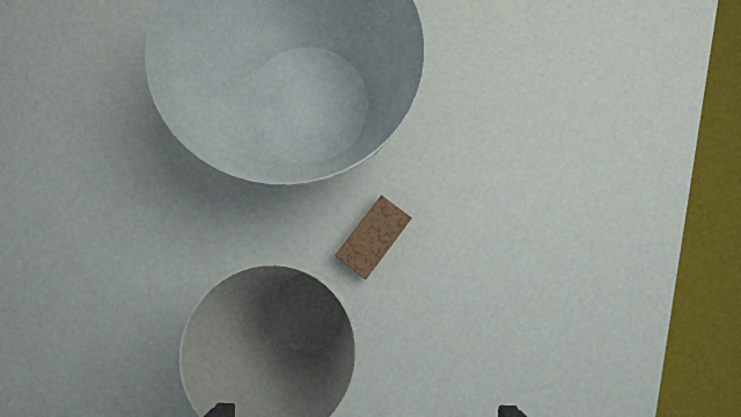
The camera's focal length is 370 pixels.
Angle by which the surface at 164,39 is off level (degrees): 79 deg
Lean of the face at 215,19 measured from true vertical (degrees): 21 deg
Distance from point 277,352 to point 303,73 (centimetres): 22.6 centimetres
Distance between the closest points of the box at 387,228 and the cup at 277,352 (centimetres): 1.6 centimetres
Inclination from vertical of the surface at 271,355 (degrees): 5 deg
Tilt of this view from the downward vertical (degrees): 7 deg
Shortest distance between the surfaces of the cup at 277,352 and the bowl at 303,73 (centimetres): 4.7 centimetres
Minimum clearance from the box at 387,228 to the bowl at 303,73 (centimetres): 3.8 centimetres
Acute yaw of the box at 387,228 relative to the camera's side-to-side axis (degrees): 53 deg
